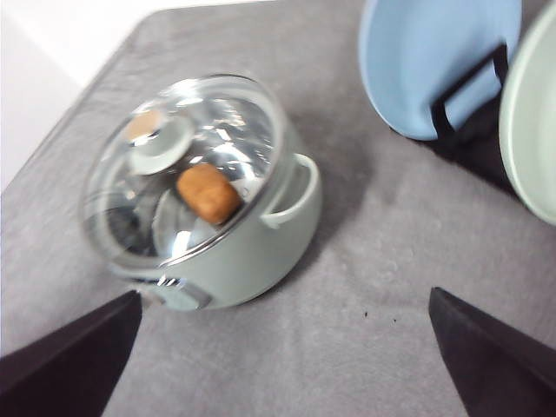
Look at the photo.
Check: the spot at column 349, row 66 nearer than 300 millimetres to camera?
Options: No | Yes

No

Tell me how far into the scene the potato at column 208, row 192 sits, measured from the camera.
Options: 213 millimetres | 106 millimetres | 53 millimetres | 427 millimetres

427 millimetres

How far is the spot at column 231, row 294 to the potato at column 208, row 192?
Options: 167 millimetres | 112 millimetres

112 millimetres

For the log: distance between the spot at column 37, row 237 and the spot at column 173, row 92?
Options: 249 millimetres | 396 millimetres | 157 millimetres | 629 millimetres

396 millimetres

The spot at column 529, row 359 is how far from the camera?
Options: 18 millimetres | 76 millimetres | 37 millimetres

76 millimetres

